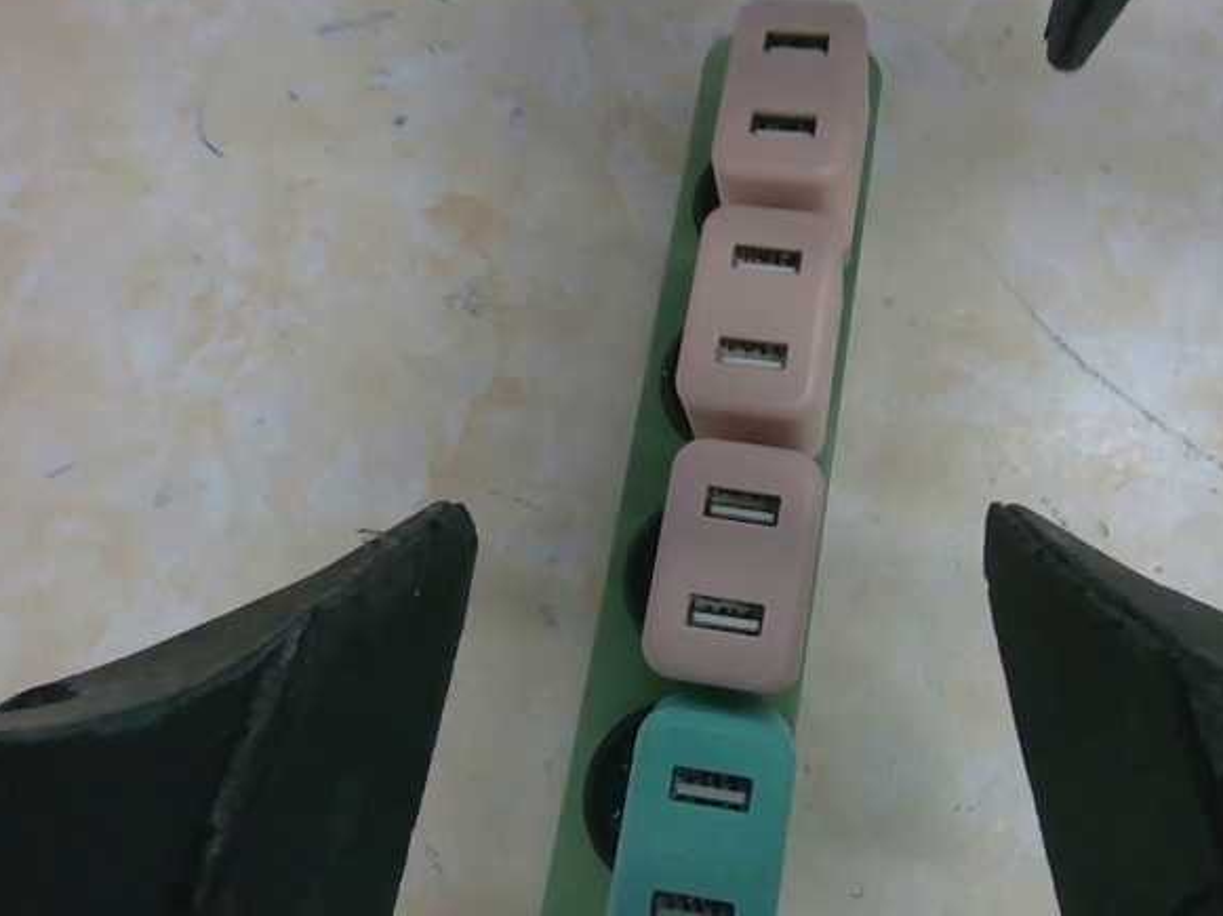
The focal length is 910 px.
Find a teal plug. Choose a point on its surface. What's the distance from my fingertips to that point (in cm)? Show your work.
Where the fingertips would meet: at (726, 529), depth ≈ 14.9 cm
Teal plug: at (714, 759), depth ≈ 14.1 cm
Ahead = object depth - fingertip depth = 14.1 - 14.9 = -0.8 cm
Right of the fingertips ≈ -0.2 cm
Down from the fingertips ≈ 3.5 cm
Distance = √(ahead² + right² + down²) = √((-0.8)² + (-0.2)² + 3.5²) = 3.6 cm
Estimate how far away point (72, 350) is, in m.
0.25
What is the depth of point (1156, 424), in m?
0.23
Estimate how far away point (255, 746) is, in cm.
8.2
